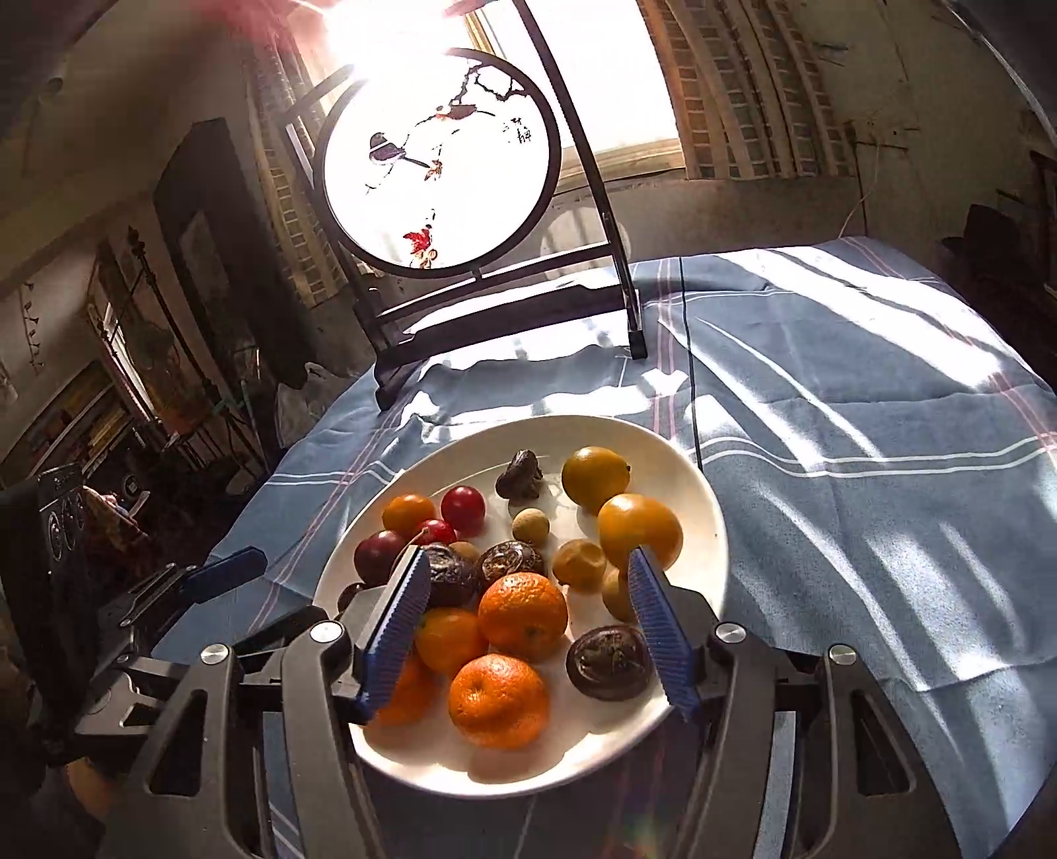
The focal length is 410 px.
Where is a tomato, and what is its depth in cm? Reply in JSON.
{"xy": [460, 505], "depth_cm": 26.7}
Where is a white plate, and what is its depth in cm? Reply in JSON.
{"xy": [427, 756], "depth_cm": 15.1}
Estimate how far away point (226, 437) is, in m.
1.91
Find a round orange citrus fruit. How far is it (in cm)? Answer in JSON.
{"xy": [449, 639], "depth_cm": 17.7}
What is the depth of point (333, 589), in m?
0.25
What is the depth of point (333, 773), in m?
0.04
